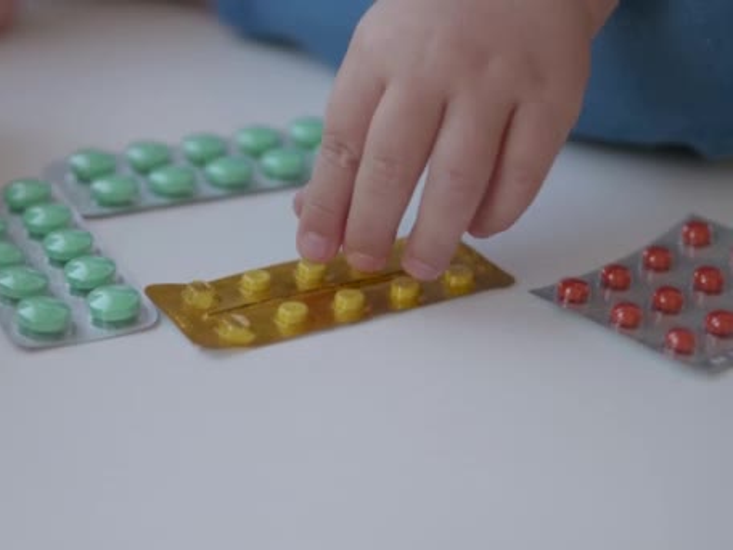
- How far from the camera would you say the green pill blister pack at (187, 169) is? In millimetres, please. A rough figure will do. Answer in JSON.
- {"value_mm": 570}
